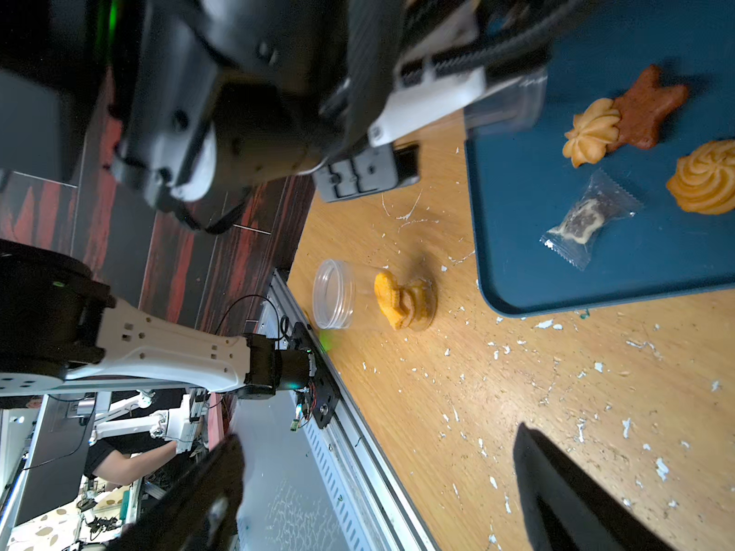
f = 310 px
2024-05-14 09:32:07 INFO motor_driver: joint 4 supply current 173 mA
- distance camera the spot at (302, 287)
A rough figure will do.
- About 0.64m.
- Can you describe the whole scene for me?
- A wooden table holds a dark blue tray with some cookies and a small wrapped item on it, and a clear plastic jar with something orange-yellow inside lies beside the tray. Black and white robot arm parts reach in from the upper and left sides, and small pale scraps are scattered over the table. In the background there is a dark reddish wood-look floor, more equipment and part of a person's arm.
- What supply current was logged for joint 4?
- The logged supply current for joint 4 was 173 mA.
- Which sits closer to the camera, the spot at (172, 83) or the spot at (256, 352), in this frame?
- Pretty sure it's the spot at (172, 83).
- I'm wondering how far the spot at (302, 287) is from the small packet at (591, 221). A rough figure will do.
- 0.52m
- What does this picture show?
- It shows a robot workspace with a wooden table, a blue tray of cookies and a clear jar lying on its side, seen from a camera near the gripper.
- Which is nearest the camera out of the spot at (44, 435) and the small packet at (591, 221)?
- The small packet at (591, 221) sits closer.
